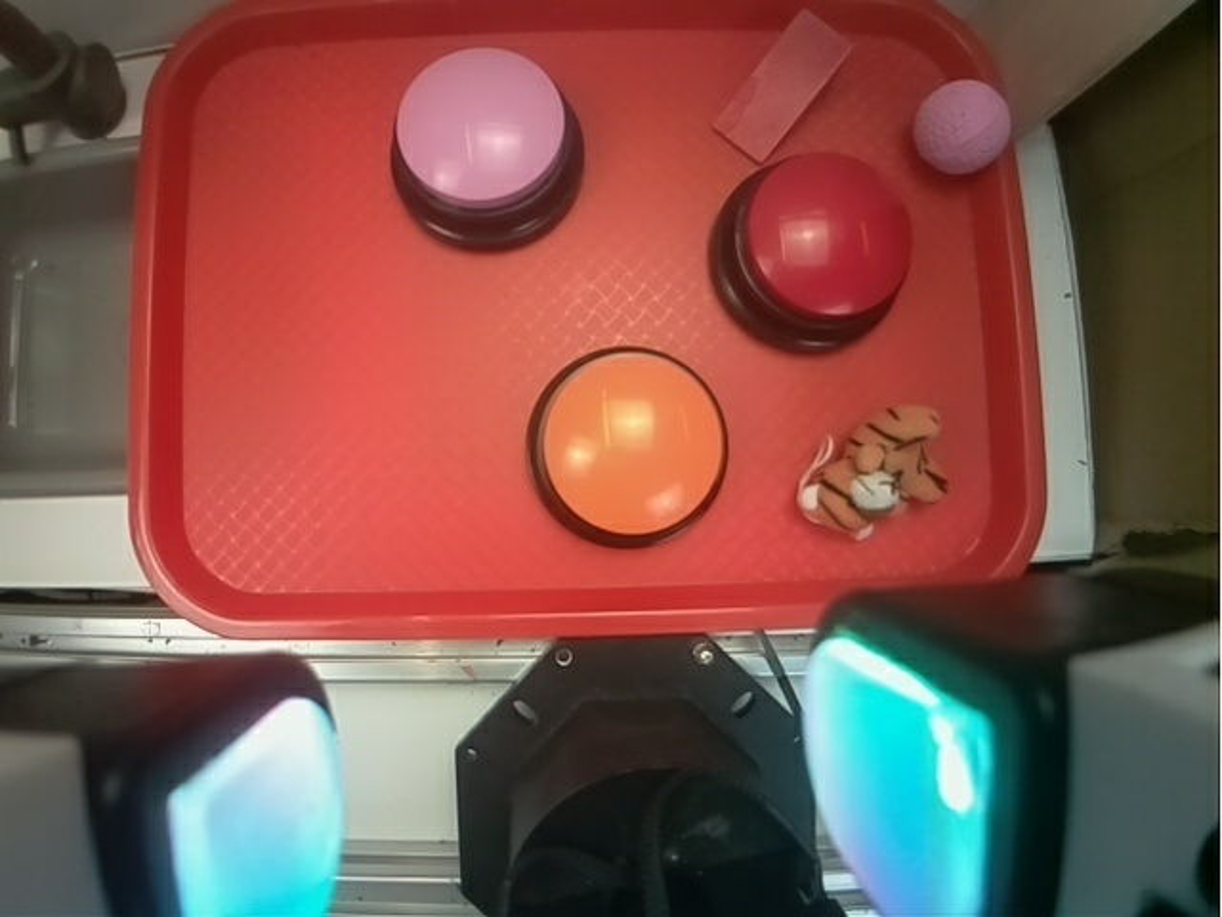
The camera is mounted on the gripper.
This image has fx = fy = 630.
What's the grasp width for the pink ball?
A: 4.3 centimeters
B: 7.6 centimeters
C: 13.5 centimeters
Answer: A
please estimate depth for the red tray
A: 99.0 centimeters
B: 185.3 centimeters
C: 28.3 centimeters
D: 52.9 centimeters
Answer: C
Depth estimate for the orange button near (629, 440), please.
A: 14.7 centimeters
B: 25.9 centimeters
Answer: B
